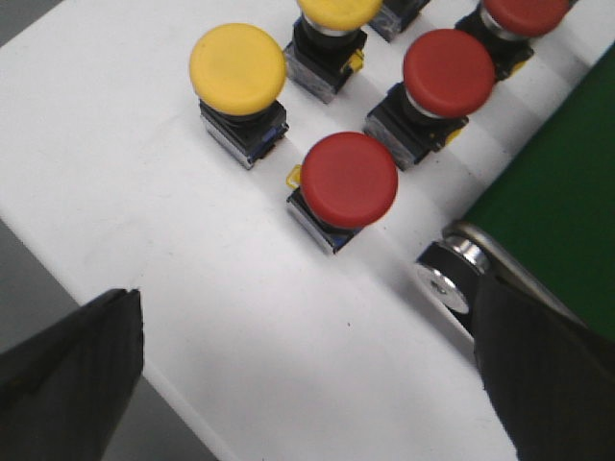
Would the gripper, opening to 8.6cm, be too small for the yellow button at <237, 64>?
Options: No | Yes
No

is a 2cm opening between the fingers wide enough for the red button at <349, 172>?
Options: No | Yes
No

Toward which side of the frame must the yellow button at <237, 64> be moved to get to the red button at <349, 172>? Say left or right.
Options: left | right
right

Does the red button at <349, 172> need to move down or up in the image so that it reaches the yellow button at <237, 64>?
Options: down | up
up

